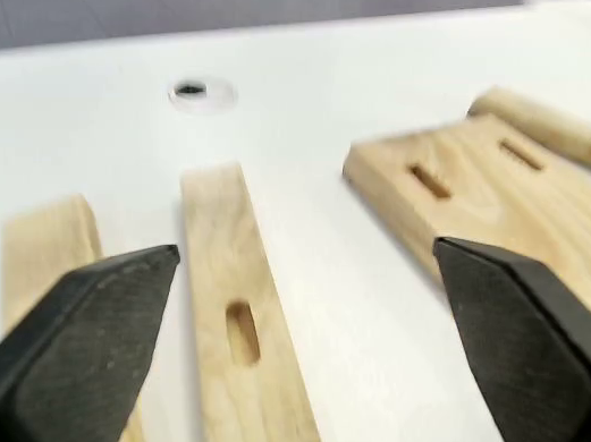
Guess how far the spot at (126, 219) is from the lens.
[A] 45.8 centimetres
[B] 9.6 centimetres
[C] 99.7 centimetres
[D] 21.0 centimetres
[D] 21.0 centimetres
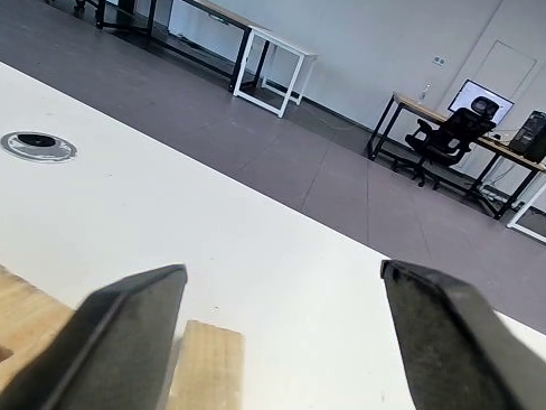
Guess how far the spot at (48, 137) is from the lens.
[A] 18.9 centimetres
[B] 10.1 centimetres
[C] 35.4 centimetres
[C] 35.4 centimetres
